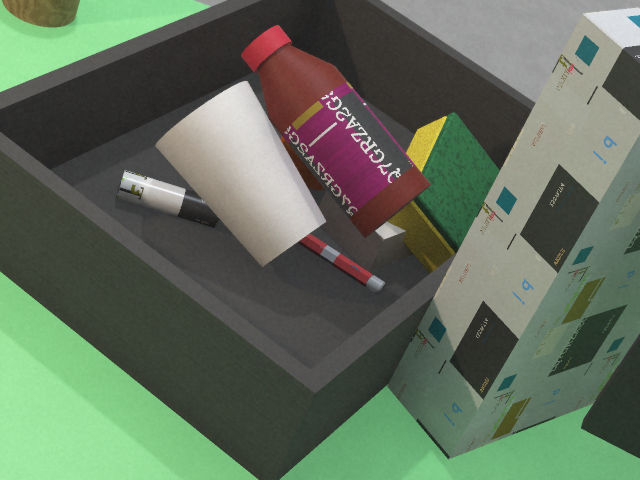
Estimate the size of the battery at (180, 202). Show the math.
Physical span: about 6.1 cm
Opposite edges: (120, 184), (214, 213)
Span in pixels = sqrt((214 - 120)^2 + (213 - 184)^2) = 98 px
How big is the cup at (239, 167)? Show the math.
Physical span: about 9.9 cm
Opposite edges: (197, 108), (294, 244)
Span in pixels = sqrt((294 - 197)^2 + (244 - 108)^2) = 167 px
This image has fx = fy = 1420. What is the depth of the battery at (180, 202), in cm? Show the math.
Distance from the camera = focal length * physical span / span in pixels = 1420 * 6.1 / 98 = 88.4 cm
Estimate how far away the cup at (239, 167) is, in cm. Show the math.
Distance from the camera = focal length * physical span / span in pixels = 1420 * 9.9 / 167 = 84.2 cm
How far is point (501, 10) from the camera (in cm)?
324.6
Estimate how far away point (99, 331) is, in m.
0.785
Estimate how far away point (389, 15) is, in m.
1.044
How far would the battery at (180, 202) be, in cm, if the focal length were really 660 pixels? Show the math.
Distance from the camera = focal length * physical span / span in pixels = 660 * 6.1 / 98 = 41.1 cm
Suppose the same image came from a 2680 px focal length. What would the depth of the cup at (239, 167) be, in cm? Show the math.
Distance from the camera = focal length * physical span / span in pixels = 2680 * 9.9 / 167 = 158.9 cm
